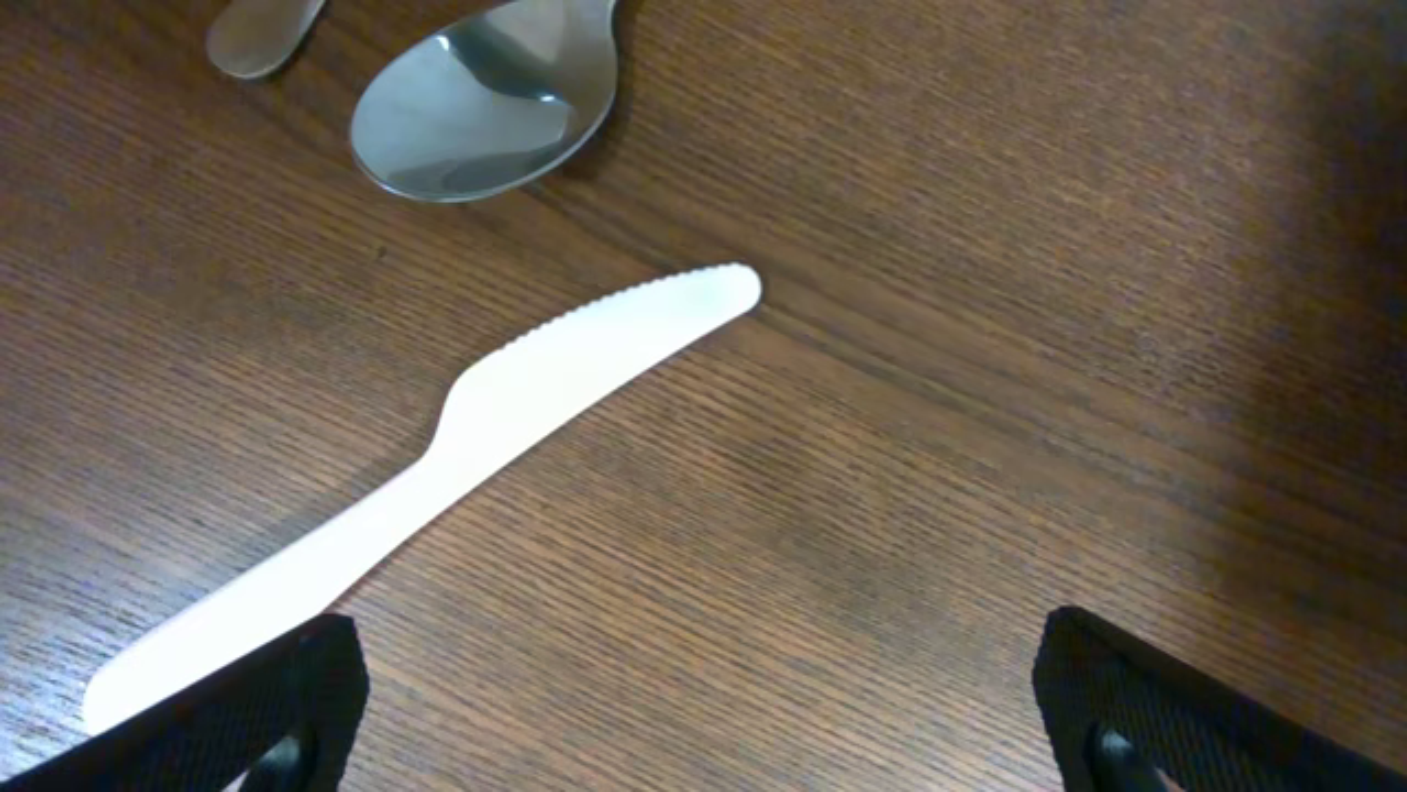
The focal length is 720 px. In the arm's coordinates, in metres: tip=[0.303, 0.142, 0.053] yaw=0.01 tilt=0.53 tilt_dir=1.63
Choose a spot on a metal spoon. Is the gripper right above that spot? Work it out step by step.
Metal spoon: pixel (480, 108)
Going straight down, the gripper lands at: (709, 569)
Offset right in the image ≈ -0.049 m
Offset up in the image ≈ 0.097 m
Image right, in the arm's axes = (cos(yaw), sin(yaw)) = (cos(0.01), sin(0.01)) = (1.000, 0.010)
Image up, in the arm's axes = (-sin(yaw), cos(yaw)) = (-0.010, 1.000)
Move = offset right × image right + offset up × image up = -0.049 × (1.000, 0.010) + 0.097 × (-0.010, 1.000) = (-0.050, 0.097) m
New position = tip + move = (0.303, 0.142) + (-0.050, 0.097) = (0.253, 0.239) m
Length of the move = √((-0.050)² + 0.097²) = 0.109 m
Lined up (within 0.02 m)? 0.109 ≥ 0.02, so no
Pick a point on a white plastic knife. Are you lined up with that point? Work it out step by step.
White plastic knife: pixel (550, 375)
Going straight down, the gripper lands at: (709, 569)
Offset right in the image ≈ -0.037 m
Offset up in the image ≈ 0.042 m
Image right, in the arm's axes = (cos(yaw), sin(yaw)) = (cos(0.01), sin(0.01)) = (1.000, 0.010)
Image up, in the arm's axes = (-sin(yaw), cos(yaw)) = (-0.010, 1.000)
Move = offset right × image right + offset up × image up = -0.037 × (1.000, 0.010) + 0.042 × (-0.010, 1.000) = (-0.037, 0.042) m
New position = tip + move = (0.303, 0.142) + (-0.037, 0.042) = (0.266, 0.184) m
Length of the move = √((-0.037)² + 0.042²) = 0.056 m
Lined up (within 0.02 m)? 0.056 ≥ 0.02, so no
